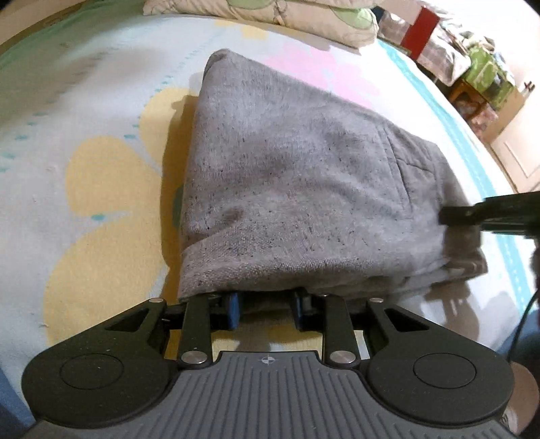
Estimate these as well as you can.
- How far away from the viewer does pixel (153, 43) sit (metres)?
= 0.303
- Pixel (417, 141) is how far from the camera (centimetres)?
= 21.5
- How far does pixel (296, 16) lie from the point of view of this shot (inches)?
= 17.8
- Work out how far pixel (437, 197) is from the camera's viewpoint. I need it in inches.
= 7.7
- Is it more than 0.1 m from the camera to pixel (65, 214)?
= yes
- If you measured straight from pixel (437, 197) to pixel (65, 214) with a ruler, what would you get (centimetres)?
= 30.8
